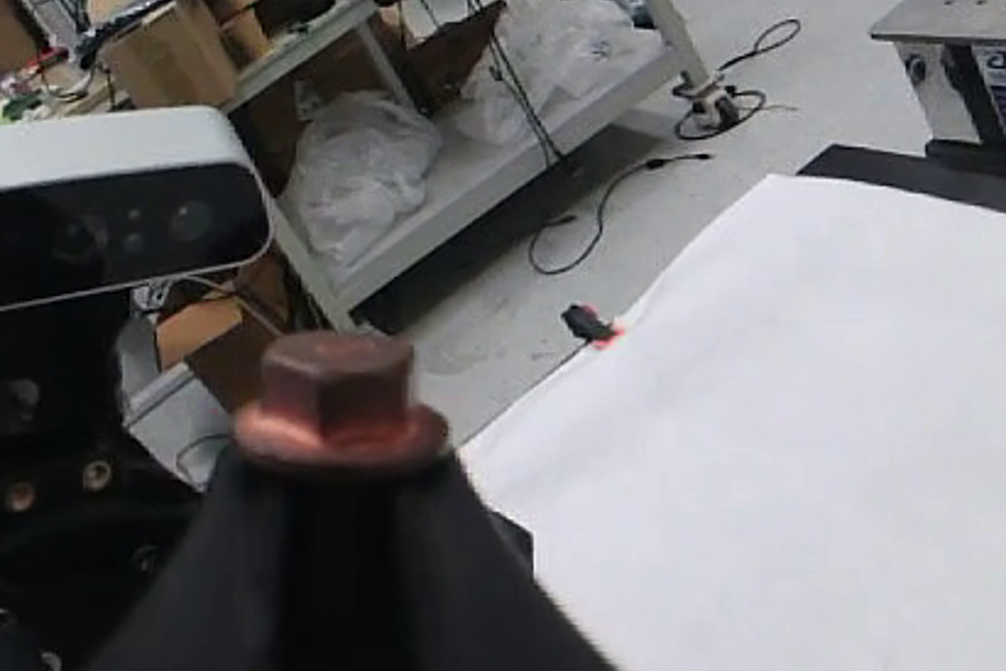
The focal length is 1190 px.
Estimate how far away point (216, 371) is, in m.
2.42
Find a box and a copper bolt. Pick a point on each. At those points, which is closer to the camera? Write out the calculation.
Box: pixel (172, 59), depth: about 220.5 cm
Copper bolt: pixel (341, 410), depth: about 10.3 cm
Compare the depths: 10.3 < 220.5
Answer: copper bolt
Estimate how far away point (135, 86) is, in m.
2.21
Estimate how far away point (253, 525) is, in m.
0.10
